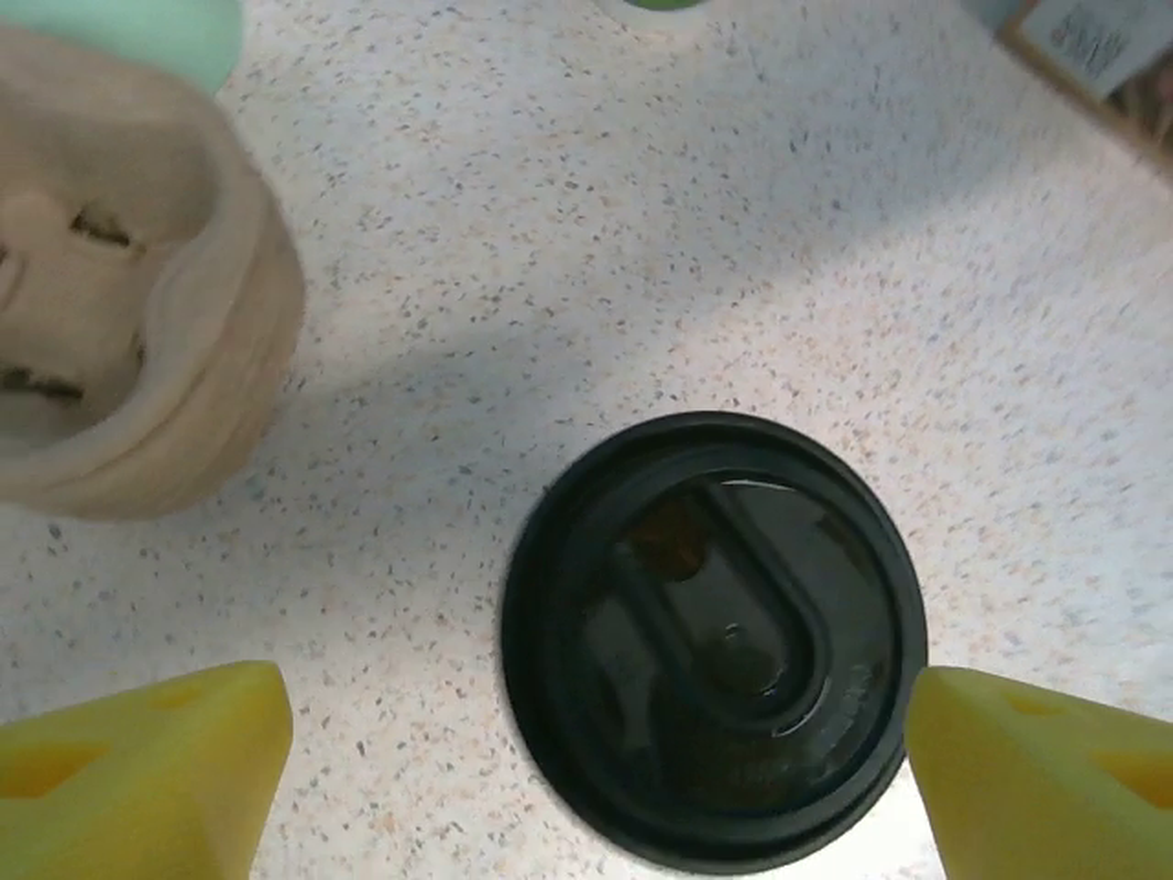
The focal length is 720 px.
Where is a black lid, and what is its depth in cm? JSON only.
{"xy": [715, 642], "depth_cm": 13.4}
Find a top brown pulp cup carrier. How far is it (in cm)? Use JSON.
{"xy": [96, 439], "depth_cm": 15.1}
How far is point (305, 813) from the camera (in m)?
0.223
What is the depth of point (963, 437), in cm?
27.9
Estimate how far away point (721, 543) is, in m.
0.138
